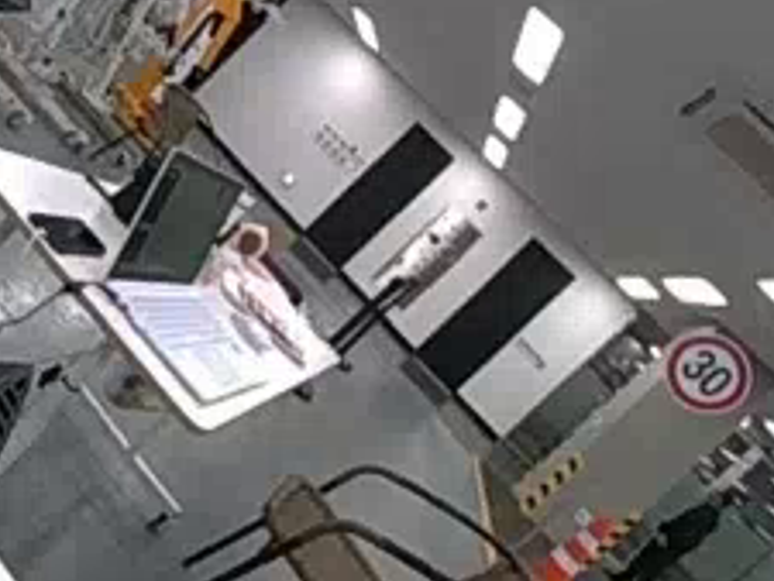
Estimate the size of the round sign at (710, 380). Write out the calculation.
Real size ≈ 46.6 cm
Edges: (710, 331), (710, 414)
Apparent size = 414 - 331 = 83 px
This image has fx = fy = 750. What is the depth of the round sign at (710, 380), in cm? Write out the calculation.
Depth = focal length · real size / apparent size = 750 · 46.6 / 83 = 421.1 cm
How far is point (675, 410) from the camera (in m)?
7.08
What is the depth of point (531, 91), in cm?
609.2
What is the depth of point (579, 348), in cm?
929.9
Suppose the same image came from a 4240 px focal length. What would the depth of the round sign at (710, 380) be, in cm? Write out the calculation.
Depth = focal length · real size / apparent size = 4240 · 46.6 / 83 = 2380.5 cm
